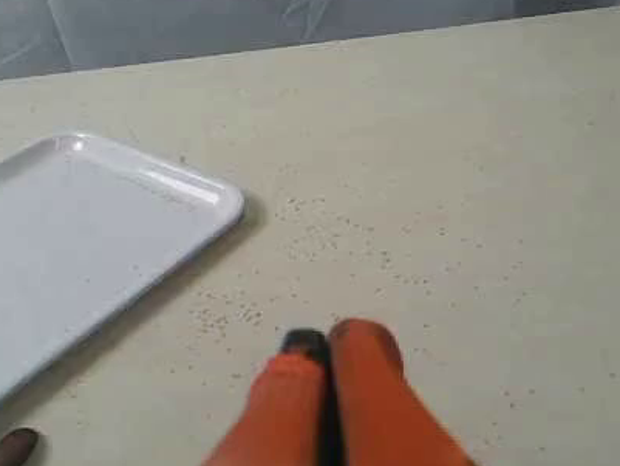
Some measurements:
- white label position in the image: White label not visible.
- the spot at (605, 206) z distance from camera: 0.443m.
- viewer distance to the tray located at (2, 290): 0.434m.
